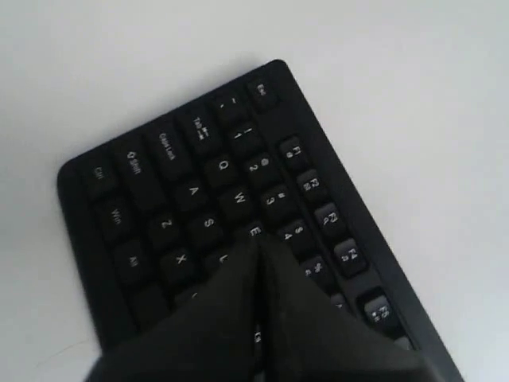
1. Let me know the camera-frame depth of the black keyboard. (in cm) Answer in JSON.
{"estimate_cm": 19.8}
